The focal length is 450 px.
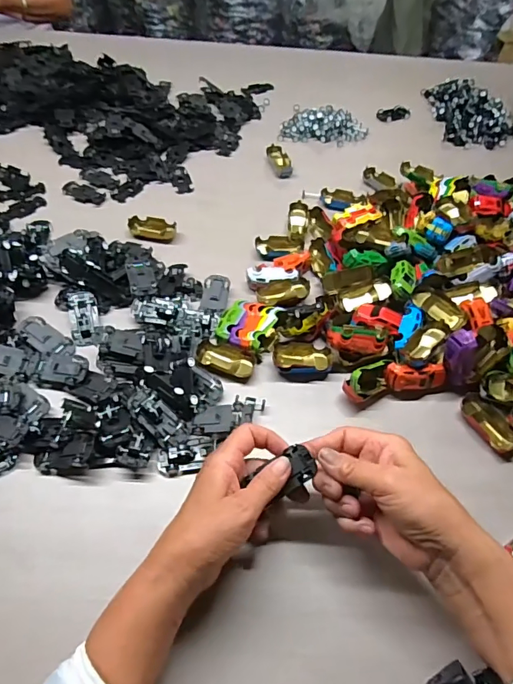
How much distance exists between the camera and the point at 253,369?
1.610ft

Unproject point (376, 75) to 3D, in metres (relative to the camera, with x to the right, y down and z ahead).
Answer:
(0.245, -0.546, 0.946)

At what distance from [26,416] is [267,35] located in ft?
6.994

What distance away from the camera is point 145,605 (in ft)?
0.958

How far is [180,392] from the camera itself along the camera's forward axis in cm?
43.8

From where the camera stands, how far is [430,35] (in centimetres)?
208.7

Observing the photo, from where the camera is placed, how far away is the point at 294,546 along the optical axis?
0.394 m

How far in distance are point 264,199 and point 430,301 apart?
0.291m

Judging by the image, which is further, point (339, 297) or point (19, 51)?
point (19, 51)

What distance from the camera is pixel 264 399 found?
0.462m

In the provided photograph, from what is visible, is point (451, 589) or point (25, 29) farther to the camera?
point (25, 29)

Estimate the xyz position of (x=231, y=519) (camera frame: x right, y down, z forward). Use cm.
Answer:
(-1.8, 12.4, 31.3)

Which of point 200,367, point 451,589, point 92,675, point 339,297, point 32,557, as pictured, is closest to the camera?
point 92,675

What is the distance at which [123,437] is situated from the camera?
419mm

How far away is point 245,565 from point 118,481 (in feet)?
0.453

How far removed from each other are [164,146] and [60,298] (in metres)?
0.331

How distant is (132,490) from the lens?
16.23 inches

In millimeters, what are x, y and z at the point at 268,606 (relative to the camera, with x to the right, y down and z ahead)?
(10, 215, 363)

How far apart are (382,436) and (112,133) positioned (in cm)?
62.6

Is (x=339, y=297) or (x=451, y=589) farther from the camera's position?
(x=339, y=297)

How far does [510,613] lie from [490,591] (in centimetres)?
1.6

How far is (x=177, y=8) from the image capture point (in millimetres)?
2011

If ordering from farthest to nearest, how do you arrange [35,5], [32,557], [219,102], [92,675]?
[35,5], [219,102], [32,557], [92,675]
